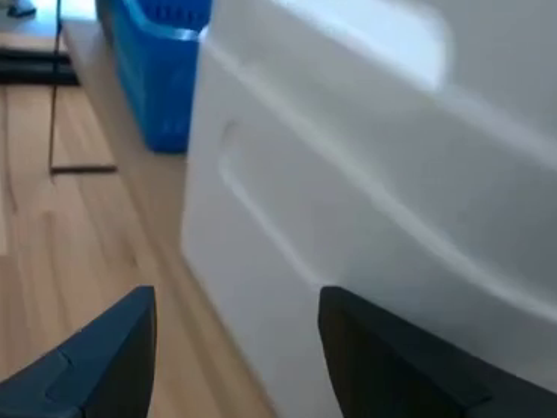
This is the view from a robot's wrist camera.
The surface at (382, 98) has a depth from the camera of 97 millimetres.
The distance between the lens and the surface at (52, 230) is 387 millimetres.
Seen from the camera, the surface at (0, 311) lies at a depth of 307 millimetres.
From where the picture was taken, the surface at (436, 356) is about 76 millimetres away.
